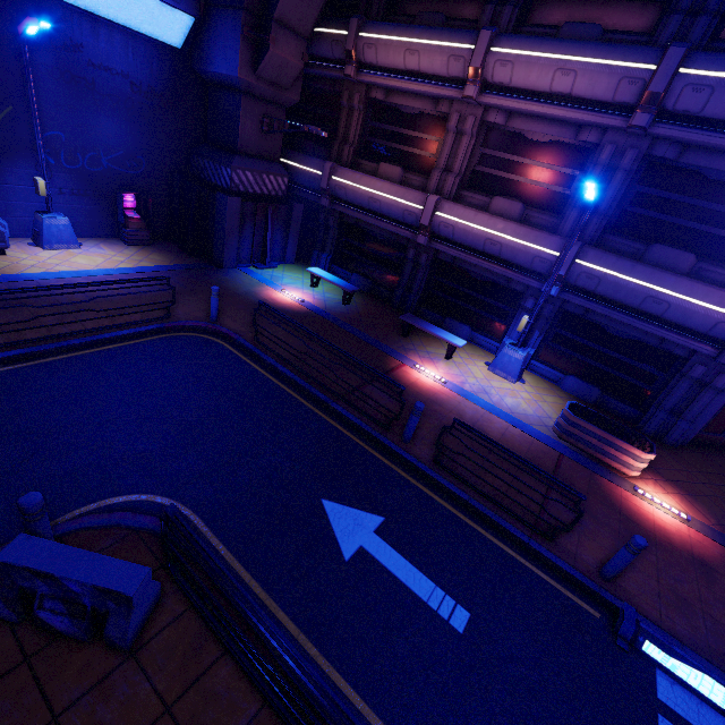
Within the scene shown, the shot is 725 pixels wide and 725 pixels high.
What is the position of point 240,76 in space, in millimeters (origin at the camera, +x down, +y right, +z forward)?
(-9789, -4168, 12406)

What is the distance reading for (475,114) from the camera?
12203mm

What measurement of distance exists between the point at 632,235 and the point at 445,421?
830 centimetres

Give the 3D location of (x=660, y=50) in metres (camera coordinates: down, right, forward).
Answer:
(-7.68, 7.35, 8.92)

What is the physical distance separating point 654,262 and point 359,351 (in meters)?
9.07

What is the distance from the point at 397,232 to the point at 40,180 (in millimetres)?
11980

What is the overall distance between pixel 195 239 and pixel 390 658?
51.7 feet

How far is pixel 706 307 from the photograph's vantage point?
31.4 feet

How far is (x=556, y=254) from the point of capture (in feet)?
36.9

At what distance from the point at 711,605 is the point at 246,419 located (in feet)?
31.2

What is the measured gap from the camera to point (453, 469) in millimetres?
7934

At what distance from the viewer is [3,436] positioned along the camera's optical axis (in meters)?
6.09

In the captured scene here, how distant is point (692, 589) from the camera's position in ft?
22.2

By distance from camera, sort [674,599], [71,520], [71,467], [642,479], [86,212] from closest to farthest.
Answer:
[71,520]
[71,467]
[674,599]
[642,479]
[86,212]

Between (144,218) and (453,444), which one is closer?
(453,444)

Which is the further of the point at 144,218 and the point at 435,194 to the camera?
the point at 144,218

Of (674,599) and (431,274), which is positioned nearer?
(674,599)

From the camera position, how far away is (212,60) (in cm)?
1280

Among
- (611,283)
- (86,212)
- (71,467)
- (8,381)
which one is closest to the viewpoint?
(71,467)

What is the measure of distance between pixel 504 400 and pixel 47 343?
12.0m

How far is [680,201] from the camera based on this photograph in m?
10.2

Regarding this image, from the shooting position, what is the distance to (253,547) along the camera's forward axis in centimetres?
556

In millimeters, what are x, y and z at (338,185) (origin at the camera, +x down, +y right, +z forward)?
(-7382, -1014, 15094)
